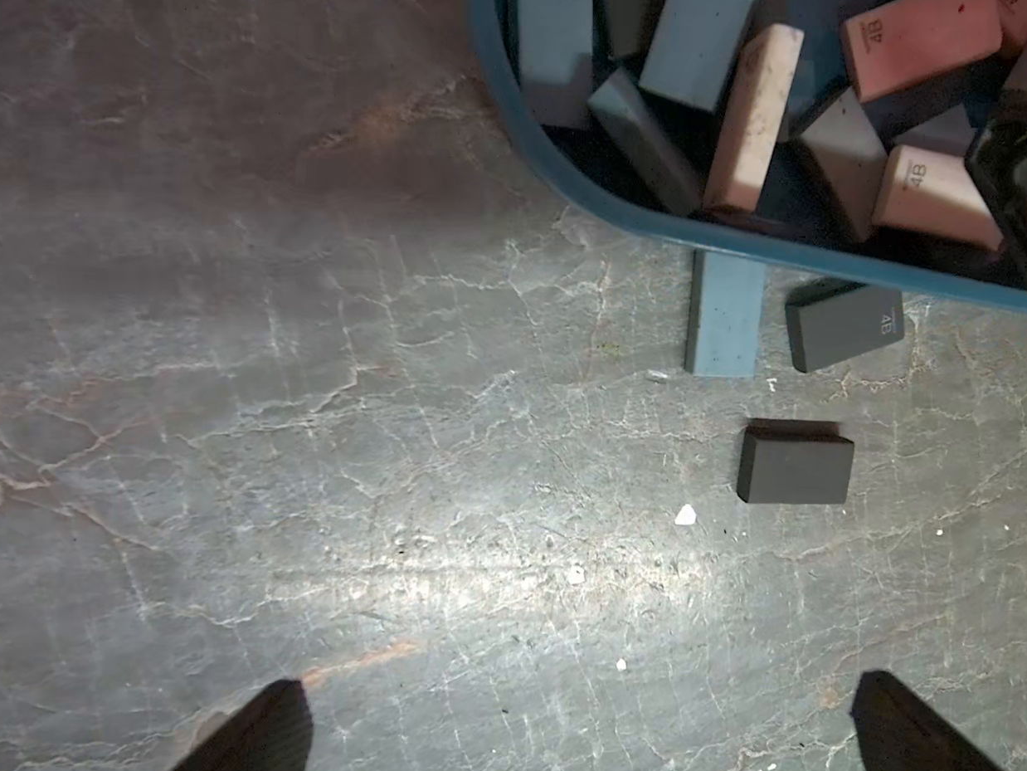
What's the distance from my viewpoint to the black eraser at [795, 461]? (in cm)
Approximately 21.8cm.
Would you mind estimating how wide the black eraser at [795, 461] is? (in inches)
Approximately 1.0in.
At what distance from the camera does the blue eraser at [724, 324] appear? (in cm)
Approximately 20.1cm.
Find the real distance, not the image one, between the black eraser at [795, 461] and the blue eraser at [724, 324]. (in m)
Approximately 0.061m.
